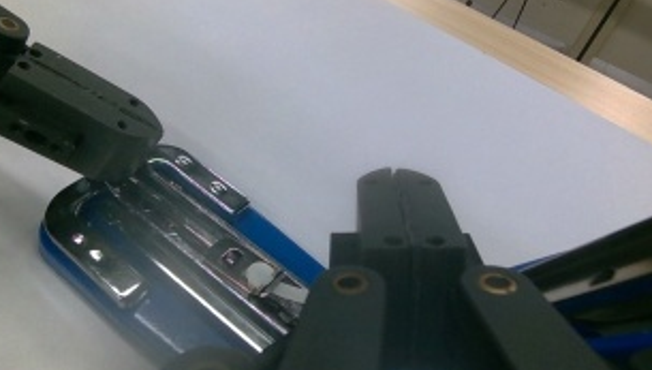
**Question:** I'd like the distance from the camera to the spot at pixel column 644, row 204. (in cm) Just the number.
**Answer:** 22.4

**Question:** Find the distance between the spot at pixel column 178, row 129 and the camera. (in cm) Just the number.
**Answer:** 20.6

**Question:** Are the camera and the spot at pixel column 52, row 187 separated by more than 7.2 cm?
**Answer:** yes

**Question:** Tell me the distance between the spot at pixel column 5, row 356 and the spot at pixel column 52, row 187. (in cm) Just the number.
**Answer:** 6.3

**Question:** Judging from the image, how far is the spot at pixel column 509, row 110 from the spot at pixel column 35, row 48? (in cm) Just the number.
**Answer:** 22.4

